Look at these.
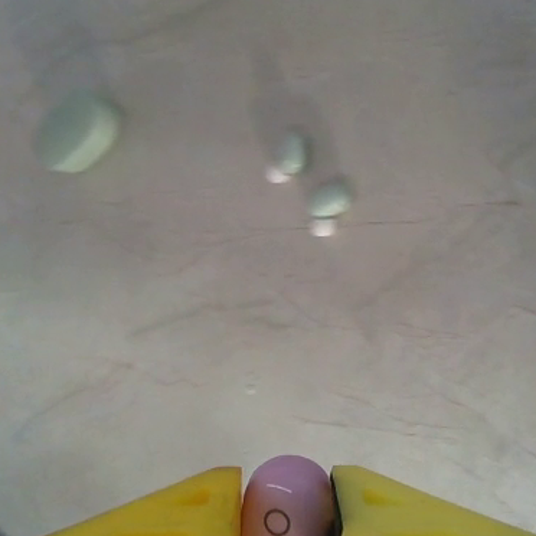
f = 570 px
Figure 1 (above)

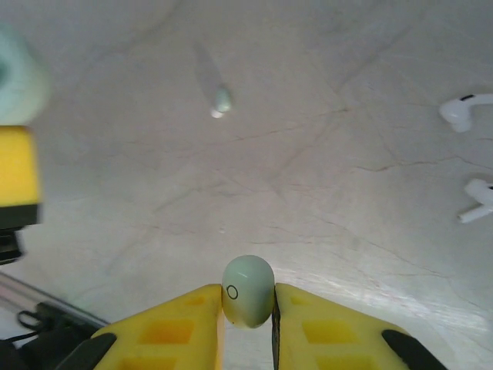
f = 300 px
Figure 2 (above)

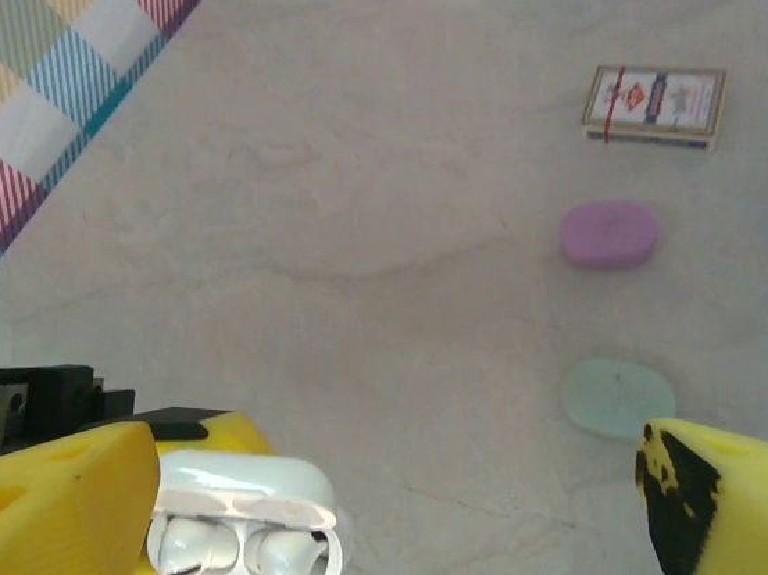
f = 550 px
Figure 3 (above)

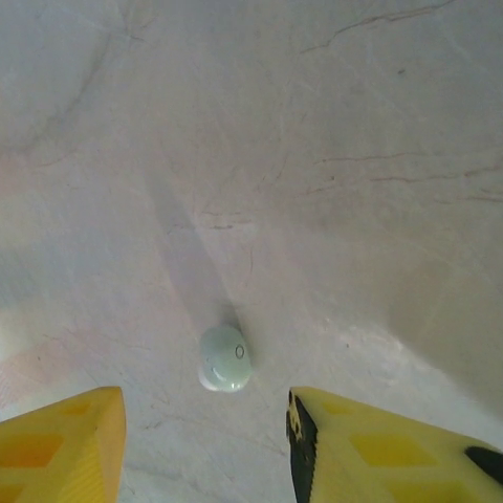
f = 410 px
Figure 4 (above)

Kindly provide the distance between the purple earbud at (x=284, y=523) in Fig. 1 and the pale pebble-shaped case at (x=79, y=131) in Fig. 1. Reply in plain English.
Just about 12 inches.

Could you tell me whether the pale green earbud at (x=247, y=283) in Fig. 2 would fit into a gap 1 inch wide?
Yes.

